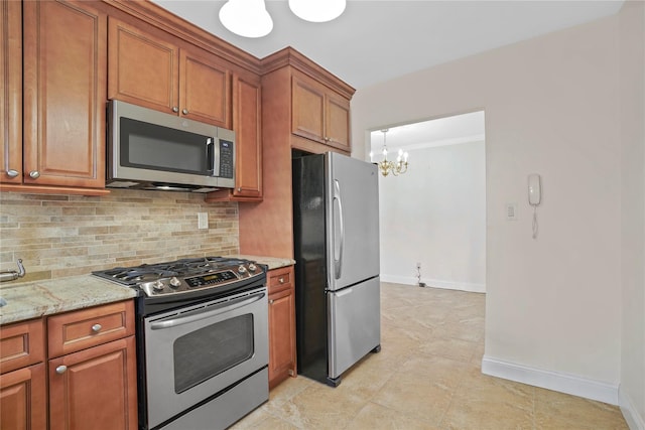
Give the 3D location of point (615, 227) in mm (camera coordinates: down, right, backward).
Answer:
(78, 1884, -2113)

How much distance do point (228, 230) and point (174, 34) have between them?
143cm

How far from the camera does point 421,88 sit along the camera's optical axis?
9.31ft

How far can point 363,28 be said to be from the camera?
218cm

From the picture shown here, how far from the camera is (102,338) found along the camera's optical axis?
4.60ft

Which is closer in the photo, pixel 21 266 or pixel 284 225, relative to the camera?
pixel 21 266

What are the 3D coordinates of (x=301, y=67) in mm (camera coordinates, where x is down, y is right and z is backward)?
(-1124, -158, -2510)

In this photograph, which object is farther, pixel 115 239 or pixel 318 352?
pixel 318 352

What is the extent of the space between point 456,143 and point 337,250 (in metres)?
3.72

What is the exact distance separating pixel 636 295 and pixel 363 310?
5.50 ft

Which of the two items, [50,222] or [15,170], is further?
[50,222]

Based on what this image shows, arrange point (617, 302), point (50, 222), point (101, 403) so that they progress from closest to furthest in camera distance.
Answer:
point (101, 403) → point (50, 222) → point (617, 302)

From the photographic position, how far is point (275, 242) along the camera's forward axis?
254 centimetres

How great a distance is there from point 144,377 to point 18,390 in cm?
45

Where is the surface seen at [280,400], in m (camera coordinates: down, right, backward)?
(1.22, -0.28, -2.16)

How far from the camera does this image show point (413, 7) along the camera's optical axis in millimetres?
1974

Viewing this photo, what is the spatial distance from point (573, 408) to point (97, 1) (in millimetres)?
3584

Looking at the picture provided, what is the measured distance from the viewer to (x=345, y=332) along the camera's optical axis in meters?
2.44

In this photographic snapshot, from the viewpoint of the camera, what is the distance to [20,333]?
1.18 meters

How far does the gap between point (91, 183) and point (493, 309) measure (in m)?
2.77

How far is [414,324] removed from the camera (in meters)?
3.61

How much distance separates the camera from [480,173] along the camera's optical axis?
4.96 metres

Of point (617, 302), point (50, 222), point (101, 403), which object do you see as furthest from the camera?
point (617, 302)
